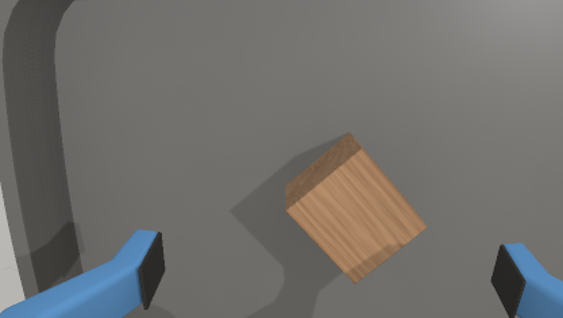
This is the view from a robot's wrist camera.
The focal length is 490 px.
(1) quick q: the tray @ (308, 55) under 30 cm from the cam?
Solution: Yes.
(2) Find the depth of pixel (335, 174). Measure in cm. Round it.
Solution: 17 cm.
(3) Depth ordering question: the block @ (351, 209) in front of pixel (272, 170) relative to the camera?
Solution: Yes.
